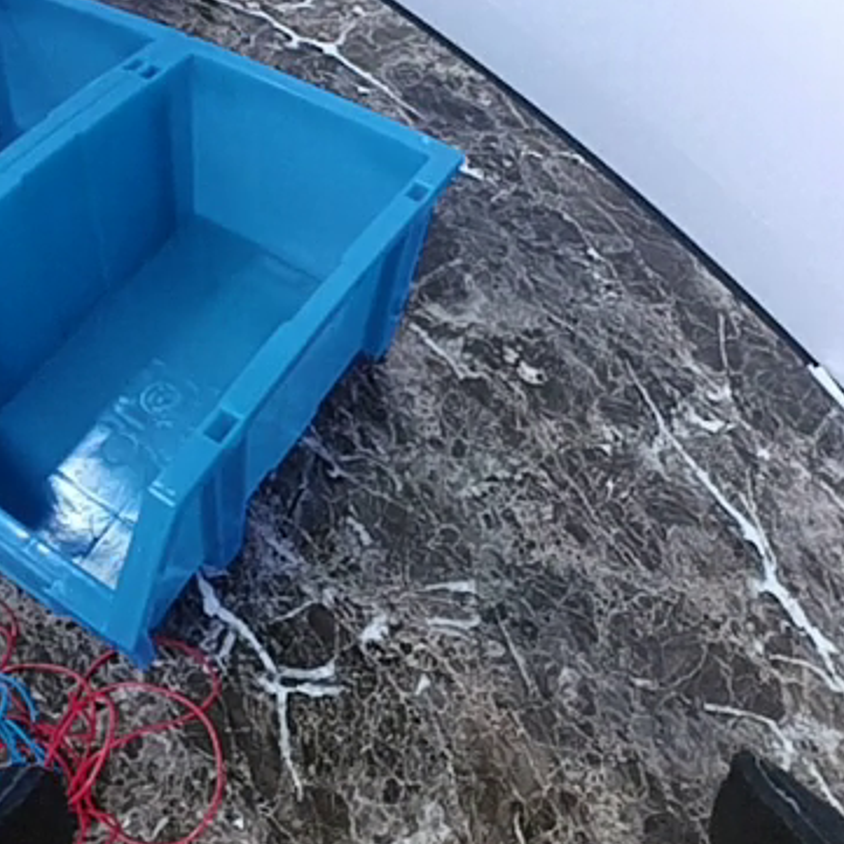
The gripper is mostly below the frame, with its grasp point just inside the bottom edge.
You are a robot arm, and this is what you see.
**Question:** Lateral shift needed to align the end effector with the blue plastic three-compartment bin seen at 73,258?
Options: 6in to the left | 6in to the right
**Answer:** 6in to the left

**Question:** How far ahead along the tool axis is the blue plastic three-compartment bin seen at 73,258 from the TCP?
Options: 6in | 11in
**Answer:** 11in

